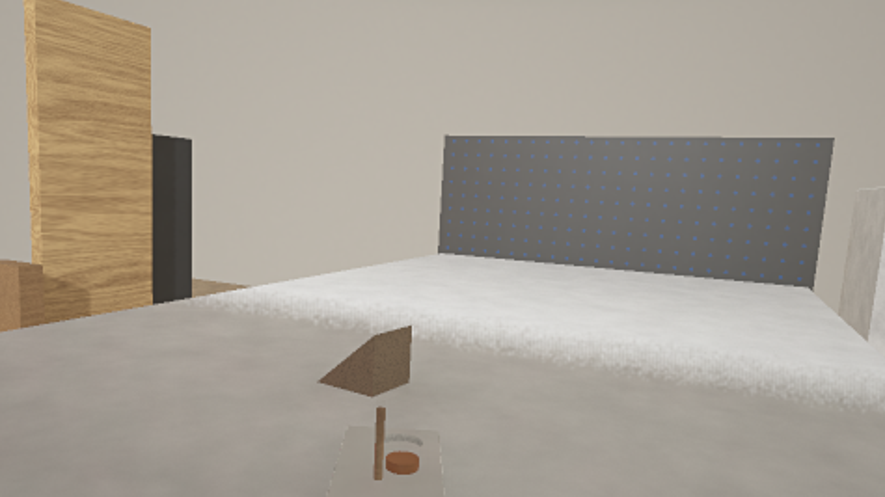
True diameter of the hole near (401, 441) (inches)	1.2
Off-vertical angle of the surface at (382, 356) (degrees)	0
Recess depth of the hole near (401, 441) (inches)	0.2
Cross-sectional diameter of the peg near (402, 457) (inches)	0.8
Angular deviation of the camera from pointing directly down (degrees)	85
